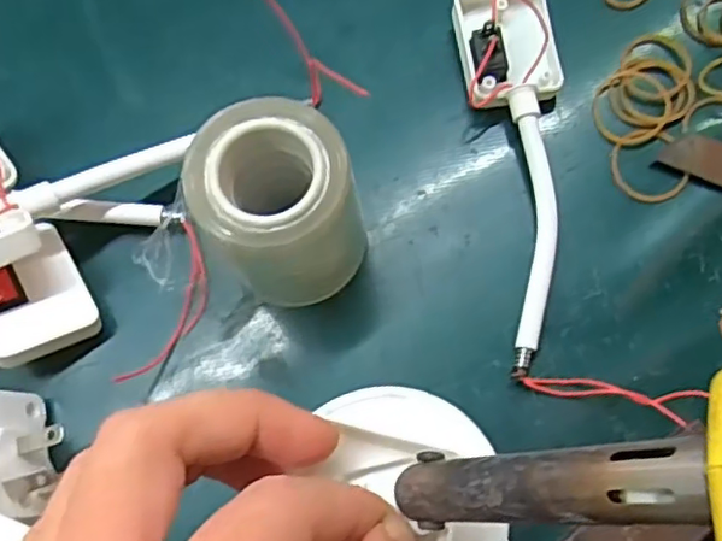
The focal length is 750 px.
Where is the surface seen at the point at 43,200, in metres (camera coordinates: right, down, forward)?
(-0.110, -0.024, 0.276)

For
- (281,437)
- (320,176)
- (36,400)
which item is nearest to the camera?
(281,437)

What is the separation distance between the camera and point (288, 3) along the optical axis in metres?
0.328

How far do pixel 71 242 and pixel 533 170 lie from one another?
181 mm

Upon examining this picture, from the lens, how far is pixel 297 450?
18.2 cm

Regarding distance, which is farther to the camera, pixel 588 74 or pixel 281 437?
pixel 588 74

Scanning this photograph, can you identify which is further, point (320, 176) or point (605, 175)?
point (605, 175)

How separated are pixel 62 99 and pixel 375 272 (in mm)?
152

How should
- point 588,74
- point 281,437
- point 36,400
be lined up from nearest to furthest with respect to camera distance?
1. point 281,437
2. point 36,400
3. point 588,74

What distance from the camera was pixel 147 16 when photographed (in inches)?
13.25

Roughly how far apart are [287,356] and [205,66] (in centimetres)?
13.2

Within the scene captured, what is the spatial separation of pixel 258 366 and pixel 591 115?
6.55 inches

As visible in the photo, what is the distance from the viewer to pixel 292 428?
181mm

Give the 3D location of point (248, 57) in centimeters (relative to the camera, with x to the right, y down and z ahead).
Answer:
(-4.6, -9.0, 32.8)

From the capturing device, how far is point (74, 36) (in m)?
0.337

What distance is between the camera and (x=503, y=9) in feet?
1.009

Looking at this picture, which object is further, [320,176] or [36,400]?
[36,400]

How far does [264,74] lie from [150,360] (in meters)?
0.128

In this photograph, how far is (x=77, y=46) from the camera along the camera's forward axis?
0.336m

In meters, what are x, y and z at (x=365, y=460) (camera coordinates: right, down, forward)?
(0.002, 0.051, 0.200)

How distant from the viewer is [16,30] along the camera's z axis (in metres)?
0.339

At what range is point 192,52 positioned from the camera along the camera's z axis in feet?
1.086

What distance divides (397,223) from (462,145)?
4.2 centimetres
